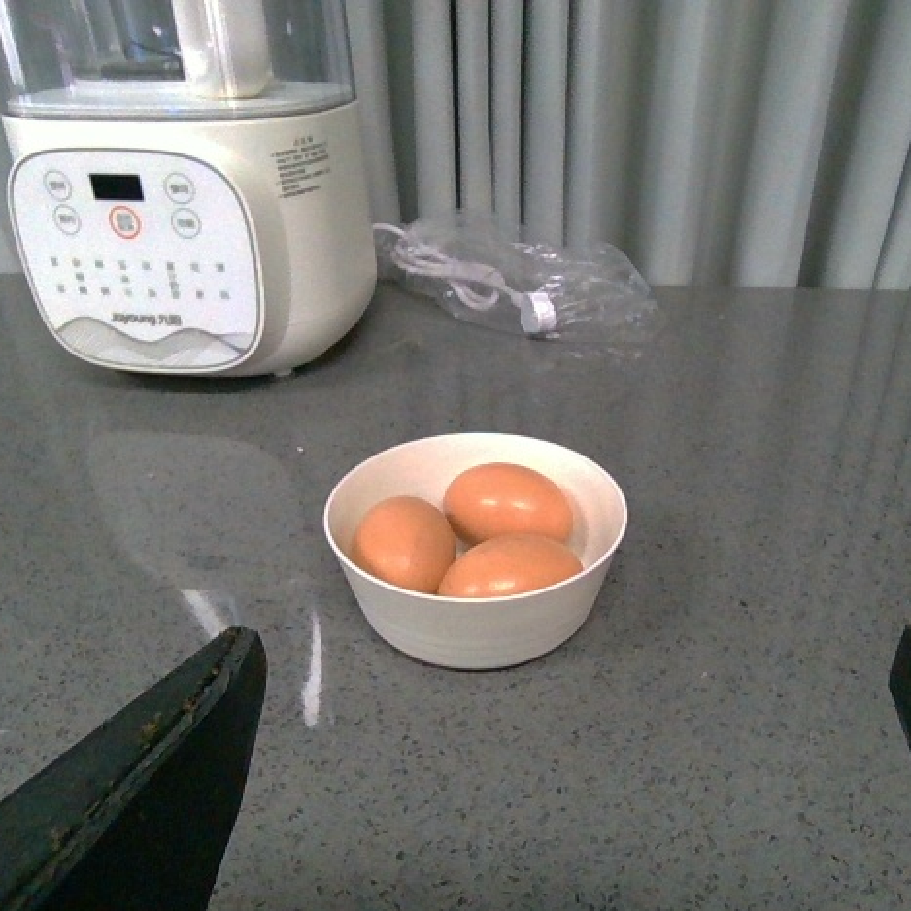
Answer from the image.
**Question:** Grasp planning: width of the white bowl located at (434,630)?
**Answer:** 10.6 cm

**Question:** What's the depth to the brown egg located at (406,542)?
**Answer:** 29.1 cm

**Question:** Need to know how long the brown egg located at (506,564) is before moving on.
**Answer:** 4.7 cm

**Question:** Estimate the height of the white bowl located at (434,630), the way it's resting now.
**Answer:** 4.5 cm

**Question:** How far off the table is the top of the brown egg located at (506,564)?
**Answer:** 4.4 cm

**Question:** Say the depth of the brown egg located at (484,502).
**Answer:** 32.1 cm

